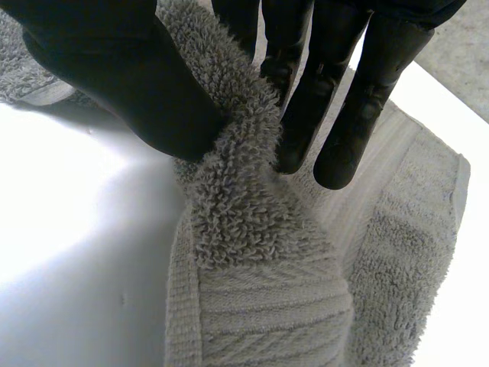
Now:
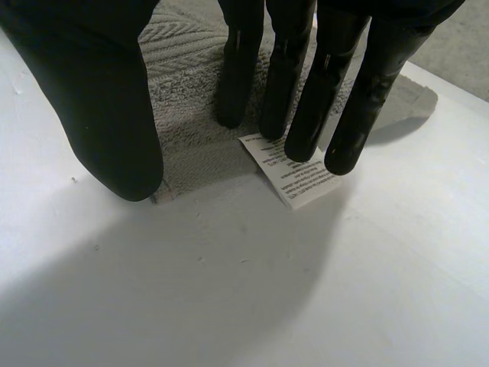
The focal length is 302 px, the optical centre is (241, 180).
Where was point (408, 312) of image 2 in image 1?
out of view
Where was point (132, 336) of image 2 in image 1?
out of view
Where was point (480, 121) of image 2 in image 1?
out of view
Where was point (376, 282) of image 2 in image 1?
out of view
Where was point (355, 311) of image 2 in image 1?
out of view
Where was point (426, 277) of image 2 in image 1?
out of view
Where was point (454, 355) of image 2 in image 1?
out of view
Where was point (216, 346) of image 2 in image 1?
out of view
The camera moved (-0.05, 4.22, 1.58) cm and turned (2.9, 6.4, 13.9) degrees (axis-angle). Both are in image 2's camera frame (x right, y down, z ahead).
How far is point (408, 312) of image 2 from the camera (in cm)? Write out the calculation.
Same point in image 1: out of view, so can't triangulate
Depth by eye ≈ 11.5 cm
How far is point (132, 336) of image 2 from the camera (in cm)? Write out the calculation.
Same point in image 1: out of view, so can't triangulate
Depth by eye ≈ 7.8 cm
